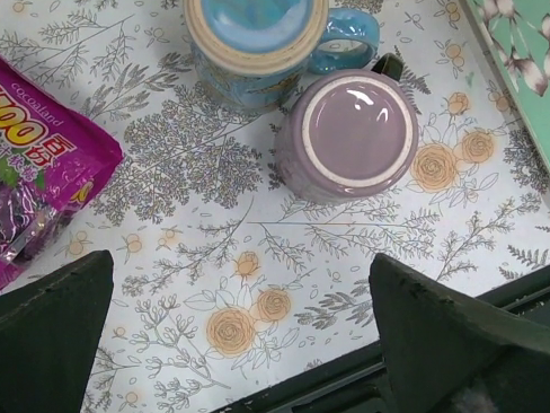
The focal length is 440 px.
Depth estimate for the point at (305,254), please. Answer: 0.363 m.
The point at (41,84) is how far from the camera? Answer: 0.344 m.
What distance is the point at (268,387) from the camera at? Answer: 0.359 m.
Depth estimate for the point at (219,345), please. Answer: 0.356 m.
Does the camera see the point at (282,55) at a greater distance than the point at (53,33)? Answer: No.
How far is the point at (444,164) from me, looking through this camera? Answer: 0.375 m.
